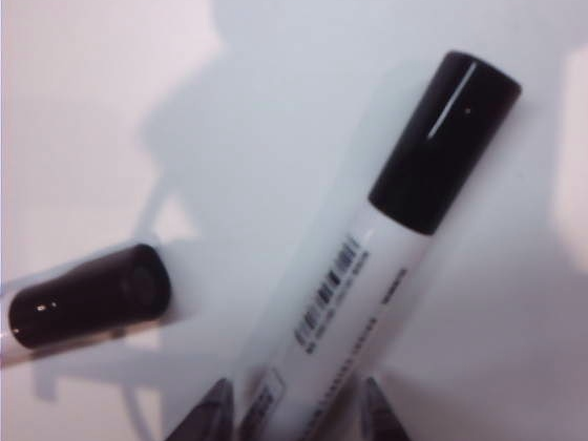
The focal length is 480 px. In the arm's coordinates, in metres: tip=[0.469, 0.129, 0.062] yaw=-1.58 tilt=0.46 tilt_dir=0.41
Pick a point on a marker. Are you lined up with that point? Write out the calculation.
Marker: at (467, 99)
Spot straight below the gripper: (297, 378)
Offset right in the image ≈ 0.030 m
Offset up in the image ≈ 0.055 m
Image right, in the arm's axes = (cos(yaw), sin(yaw)) = (cos(-1.58), sin(-1.58)) = (-0.009, -1.000)
Image up, in the arm's axes = (-sin(yaw), cos(yaw)) = (1.000, -0.009)
Move = offset right × image right + offset up × image up = 0.030 × (-0.009, -1.000) + 0.055 × (1.000, -0.009) = (0.055, -0.030) m
New position = tip + move = (0.469, 0.129) + (0.055, -0.030) = (0.524, 0.099) m
Distance to move = √(0.055² + (-0.030)²) = 0.063 m
Lined up (within 0.02 m)? 0.063 ≥ 0.02, so no
